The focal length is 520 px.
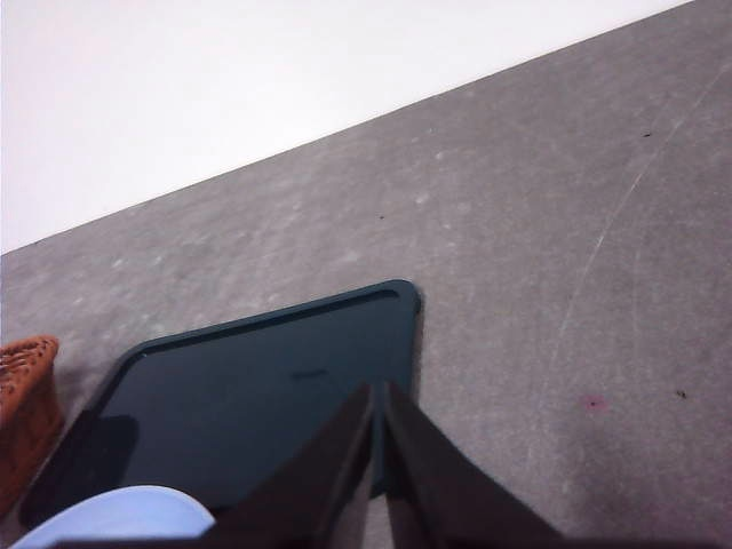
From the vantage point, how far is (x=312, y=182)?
0.612 meters

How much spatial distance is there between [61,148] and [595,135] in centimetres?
73.6

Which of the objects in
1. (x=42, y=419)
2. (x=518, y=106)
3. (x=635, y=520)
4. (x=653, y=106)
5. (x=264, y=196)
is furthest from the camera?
(x=264, y=196)

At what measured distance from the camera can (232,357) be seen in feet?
1.227

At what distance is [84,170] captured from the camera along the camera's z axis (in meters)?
0.792

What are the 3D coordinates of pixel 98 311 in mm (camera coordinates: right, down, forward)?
(-294, 41, 553)

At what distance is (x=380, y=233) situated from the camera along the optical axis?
448 millimetres

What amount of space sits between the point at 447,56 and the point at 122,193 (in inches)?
20.90

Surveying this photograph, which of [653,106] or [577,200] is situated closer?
[577,200]

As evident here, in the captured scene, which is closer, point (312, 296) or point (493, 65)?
point (312, 296)

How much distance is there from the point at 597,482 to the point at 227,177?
66.5 centimetres

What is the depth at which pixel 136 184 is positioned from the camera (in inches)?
31.52

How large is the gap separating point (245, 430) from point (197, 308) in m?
0.188

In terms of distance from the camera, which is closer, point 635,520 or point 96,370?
point 635,520

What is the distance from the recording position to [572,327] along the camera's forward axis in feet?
0.934

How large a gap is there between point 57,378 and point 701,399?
494 mm

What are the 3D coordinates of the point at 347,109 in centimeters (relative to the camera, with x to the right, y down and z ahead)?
(-3.9, -22.4, 70.5)

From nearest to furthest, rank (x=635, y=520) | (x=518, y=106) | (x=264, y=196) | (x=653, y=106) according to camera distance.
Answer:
(x=635, y=520) < (x=653, y=106) < (x=518, y=106) < (x=264, y=196)

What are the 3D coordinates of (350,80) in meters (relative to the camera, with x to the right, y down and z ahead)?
(-0.033, -0.254, 0.682)

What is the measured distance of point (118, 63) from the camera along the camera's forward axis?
27.28 inches

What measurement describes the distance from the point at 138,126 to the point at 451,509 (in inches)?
31.30

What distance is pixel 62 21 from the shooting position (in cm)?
66.7

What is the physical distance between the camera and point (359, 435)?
3.70 inches
